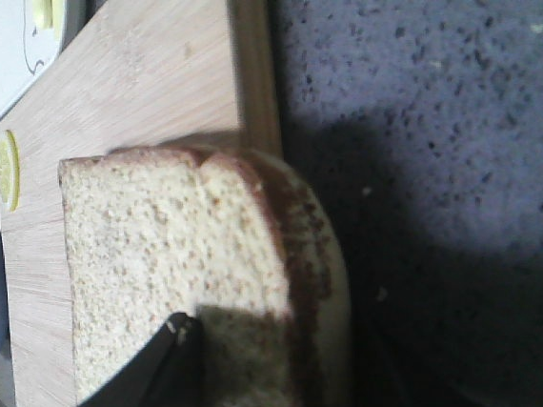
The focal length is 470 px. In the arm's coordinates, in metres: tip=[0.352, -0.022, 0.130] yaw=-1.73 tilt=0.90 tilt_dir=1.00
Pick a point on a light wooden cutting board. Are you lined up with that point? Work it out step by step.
Light wooden cutting board: at (156, 71)
Spot straight below the gripper: (270, 346)
Offset right in the picture ≈ -0.069 m
Offset up in the picture ≈ 0.083 m
Picture right, in the arm's axes = (cos(yaw), sin(yaw)) = (cos(-1.73), sin(-1.73)) = (-0.159, -0.987)
Picture up, in the arm's axes = (-sin(yaw), cos(yaw)) = (0.987, -0.159)
Move = offset right · picture right + offset up · picture up = -0.069 · (-0.159, -0.987) + 0.083 · (0.987, -0.159) = (0.093, 0.055) m
Target = tip + move = (0.352, -0.022) + (0.093, 0.055) = (0.445, 0.033) m
Length of the move = √(0.093² + 0.055²) = 0.108 m
Lined up (within 0.02 m)? 0.108 ≥ 0.02, so no
